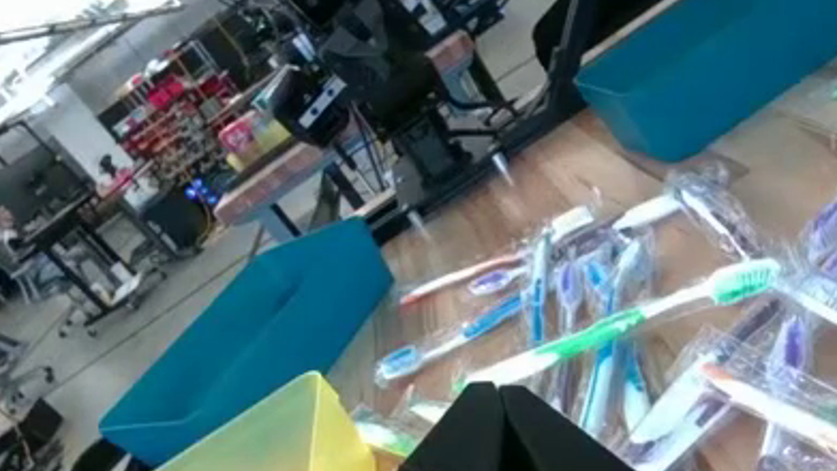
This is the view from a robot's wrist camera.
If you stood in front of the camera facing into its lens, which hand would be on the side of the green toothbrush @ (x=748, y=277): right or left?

left

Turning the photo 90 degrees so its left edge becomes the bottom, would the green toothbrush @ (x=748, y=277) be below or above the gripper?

above

